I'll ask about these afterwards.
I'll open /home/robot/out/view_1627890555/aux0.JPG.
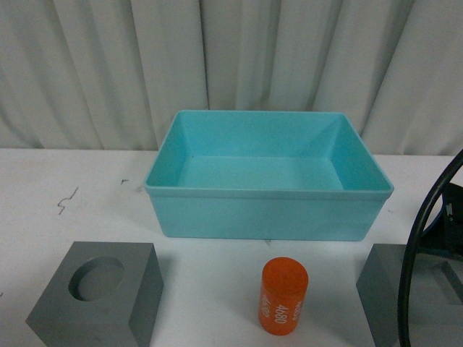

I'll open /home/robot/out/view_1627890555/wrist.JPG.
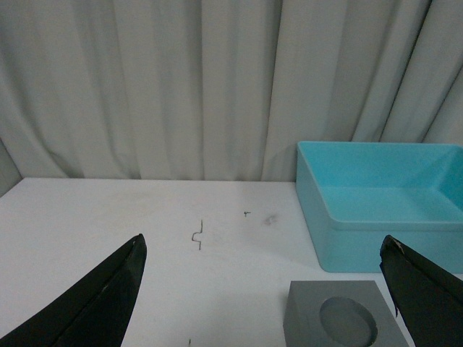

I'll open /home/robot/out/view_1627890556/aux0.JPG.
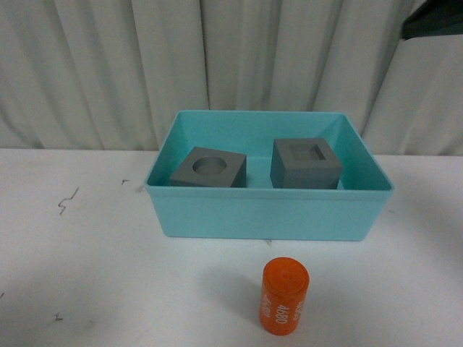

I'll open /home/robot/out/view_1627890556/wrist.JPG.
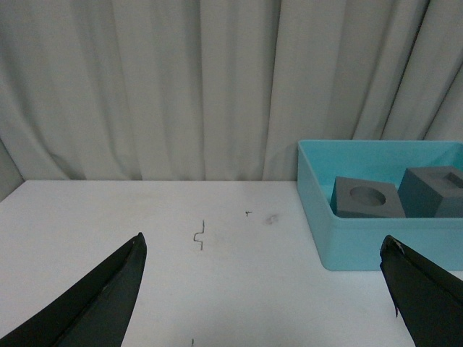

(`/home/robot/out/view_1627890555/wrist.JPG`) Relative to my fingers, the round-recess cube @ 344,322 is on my right.
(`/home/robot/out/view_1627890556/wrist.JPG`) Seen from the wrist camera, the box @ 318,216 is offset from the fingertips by 12 cm right.
